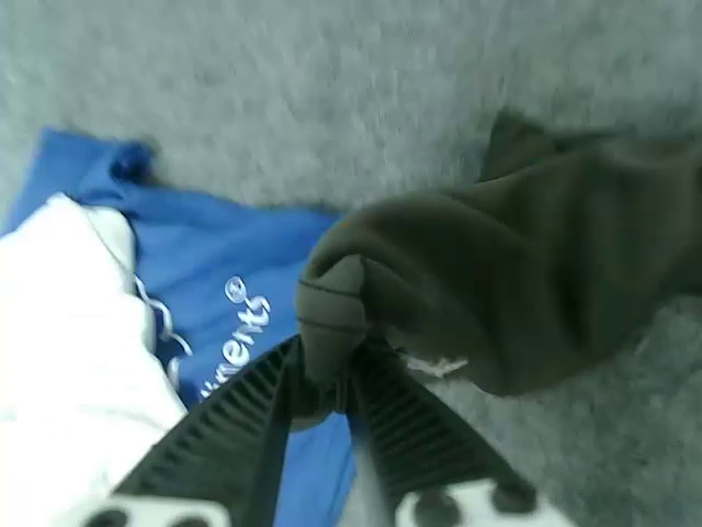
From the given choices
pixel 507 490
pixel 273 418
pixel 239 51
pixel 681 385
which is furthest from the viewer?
pixel 239 51

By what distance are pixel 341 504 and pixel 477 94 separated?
0.789 ft

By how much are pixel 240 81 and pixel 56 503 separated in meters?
0.27

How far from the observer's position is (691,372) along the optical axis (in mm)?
263

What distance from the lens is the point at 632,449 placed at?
0.26 m

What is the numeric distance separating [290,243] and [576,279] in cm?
14.7

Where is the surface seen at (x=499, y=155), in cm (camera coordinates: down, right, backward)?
(-6.0, 8.2, -27.2)

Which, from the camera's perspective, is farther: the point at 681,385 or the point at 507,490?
the point at 681,385

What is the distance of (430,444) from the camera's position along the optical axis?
0.300 feet

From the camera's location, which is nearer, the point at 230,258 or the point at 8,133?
the point at 230,258

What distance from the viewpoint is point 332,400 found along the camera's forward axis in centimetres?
12.7

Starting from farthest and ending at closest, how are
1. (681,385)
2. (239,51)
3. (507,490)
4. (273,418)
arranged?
(239,51) > (681,385) > (273,418) > (507,490)

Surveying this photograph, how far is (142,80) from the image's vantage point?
0.30 meters

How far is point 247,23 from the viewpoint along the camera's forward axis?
0.957ft

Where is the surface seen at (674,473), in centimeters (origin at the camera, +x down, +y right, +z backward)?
(11.0, 17.2, -26.2)

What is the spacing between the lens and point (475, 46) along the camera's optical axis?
0.915 ft

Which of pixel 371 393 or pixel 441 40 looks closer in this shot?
pixel 371 393

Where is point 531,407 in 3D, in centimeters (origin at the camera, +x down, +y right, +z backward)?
(7.8, 9.9, -27.1)

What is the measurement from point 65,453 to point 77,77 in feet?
0.73

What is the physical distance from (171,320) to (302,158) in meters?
0.12

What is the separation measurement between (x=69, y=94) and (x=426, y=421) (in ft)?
1.01

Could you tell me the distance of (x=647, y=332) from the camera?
0.871ft

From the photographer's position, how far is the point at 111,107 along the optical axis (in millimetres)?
301
